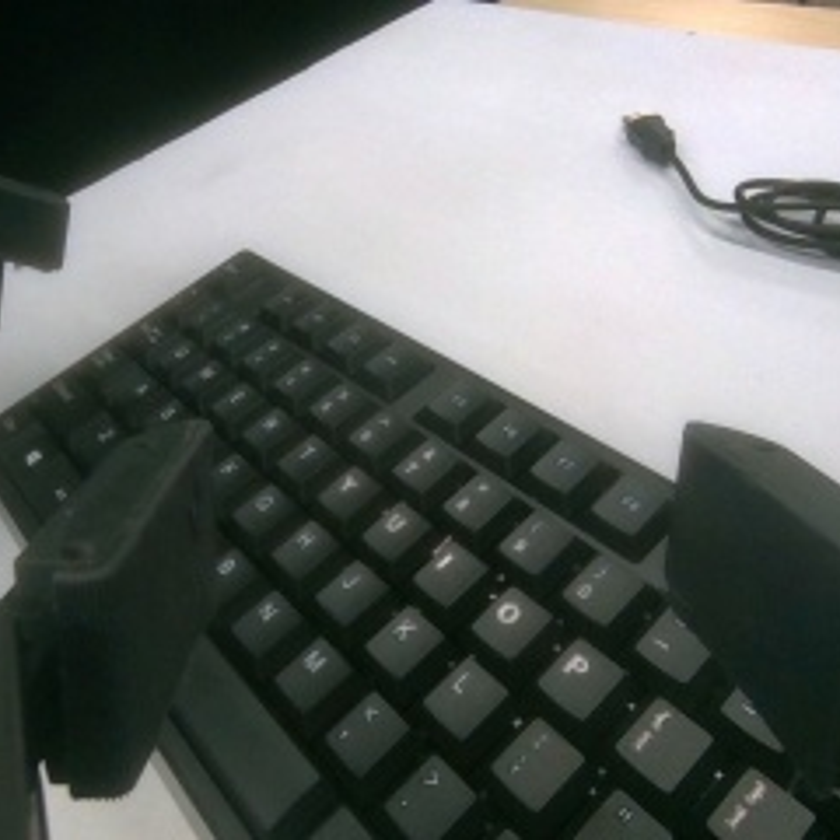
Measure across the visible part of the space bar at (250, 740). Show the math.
Real size ≈ 1.6 cm
Edge pixels: (212, 771), (275, 721)
Size in the image = √((275 - 212)² + (771 - 721)²) = 80 px
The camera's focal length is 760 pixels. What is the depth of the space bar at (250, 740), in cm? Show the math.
Depth = focal length · real size / size in the image = 760 · 1.6 / 80 = 15.2 cm
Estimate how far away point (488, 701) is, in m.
0.153
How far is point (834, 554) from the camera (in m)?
0.072
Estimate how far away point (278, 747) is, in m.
0.158
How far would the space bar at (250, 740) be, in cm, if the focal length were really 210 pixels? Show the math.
Depth = focal length · real size / size in the image = 210 · 1.6 / 80 = 4.2 cm
